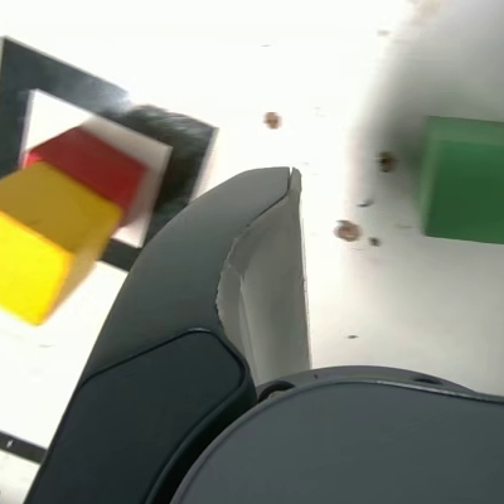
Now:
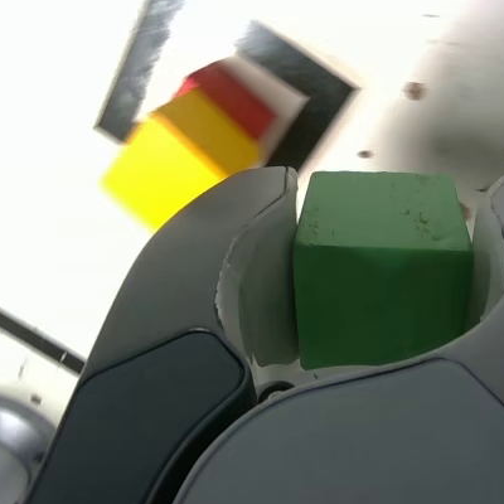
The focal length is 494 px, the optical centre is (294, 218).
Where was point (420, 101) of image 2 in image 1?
[278, 129]
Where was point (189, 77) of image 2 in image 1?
[31, 152]
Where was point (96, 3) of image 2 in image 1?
out of view
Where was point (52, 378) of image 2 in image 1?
[4, 466]
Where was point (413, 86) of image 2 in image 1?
[269, 115]
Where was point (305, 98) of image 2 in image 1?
[169, 147]
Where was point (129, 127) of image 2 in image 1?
hidden
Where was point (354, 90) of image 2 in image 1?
[214, 130]
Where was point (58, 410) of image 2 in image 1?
[19, 497]
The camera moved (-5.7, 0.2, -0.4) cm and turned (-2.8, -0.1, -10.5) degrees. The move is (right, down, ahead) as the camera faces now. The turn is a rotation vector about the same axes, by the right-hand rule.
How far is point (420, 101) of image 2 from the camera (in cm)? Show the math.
Match in image 1: (278, 129)
Lens distortion: small
With the camera's turn undone = (278, 129) rotated by (2.8, 0.1, 10.5) degrees = (298, 103)
Disparity in x = 298 - 420 = -122 px
Pixels from centre = 298 - 294 = 4 px
Depth = (focal length × move right - pixels from centre × move ahead) / disparity = (494 × (-5.7) - 4 × (-0.4)) / (-122) = (-2815.8 - (-1.6)) / (-122) = -2814.2 / (-122) = 23.1 cm
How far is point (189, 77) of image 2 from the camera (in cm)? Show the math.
Match in image 1: (31, 152)
Lens distortion: small
With the camera's turn undone = (31, 152) rotated by (2.8, 0.1, 10.5) degrees = (48, 80)
Disparity in x = 48 - 189 = -141 px
Pixels from centre = 48 - 294 = -246 px
Depth = (focal length × move right - pixels from centre × move ahead) / disparity = (494 × (-5.7) - (-246) × (-0.4)) / (-141) = (-2815.8 - 98.4) / (-141) = -2914.2 / (-141) = 20.7 cm
